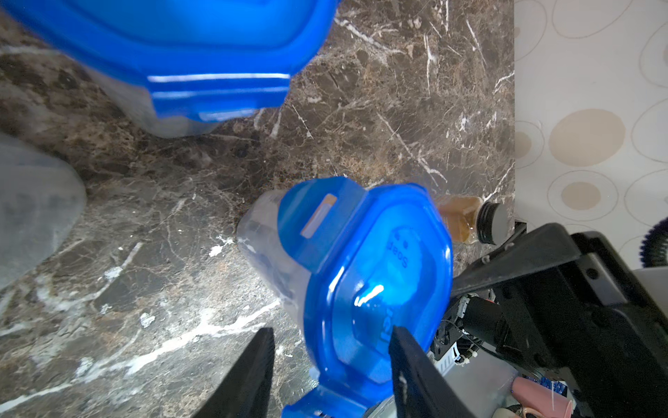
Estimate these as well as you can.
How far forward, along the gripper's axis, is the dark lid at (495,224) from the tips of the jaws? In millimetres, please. ~145 millimetres.
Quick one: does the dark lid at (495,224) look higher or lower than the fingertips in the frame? Higher.
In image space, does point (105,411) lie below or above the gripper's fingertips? Below.
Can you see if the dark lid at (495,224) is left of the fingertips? No.
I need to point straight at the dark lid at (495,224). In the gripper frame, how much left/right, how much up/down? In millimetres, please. Right: 169 millimetres, down: 33 millimetres.
